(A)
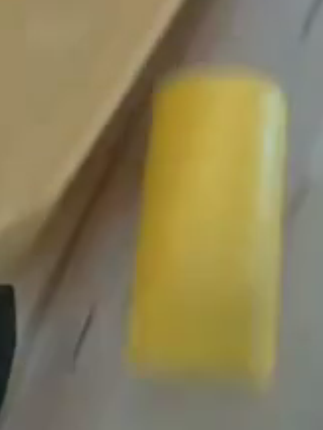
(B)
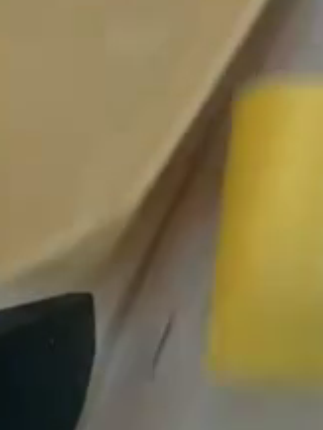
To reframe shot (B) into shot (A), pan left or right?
right
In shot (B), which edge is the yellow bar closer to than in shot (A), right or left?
right
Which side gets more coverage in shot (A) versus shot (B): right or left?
right
